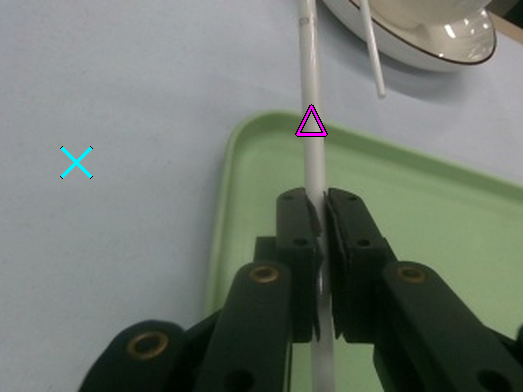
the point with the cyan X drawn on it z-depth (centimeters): 14.3
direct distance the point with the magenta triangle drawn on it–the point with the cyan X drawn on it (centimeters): 9.4
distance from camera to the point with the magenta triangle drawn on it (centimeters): 11.2
